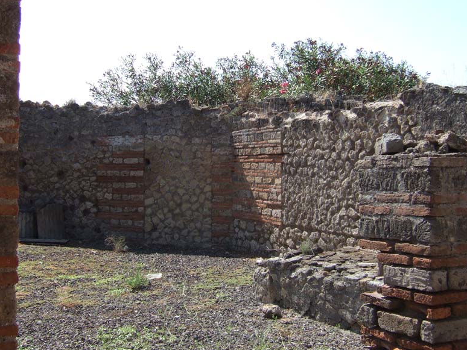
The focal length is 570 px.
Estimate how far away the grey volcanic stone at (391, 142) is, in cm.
362.7
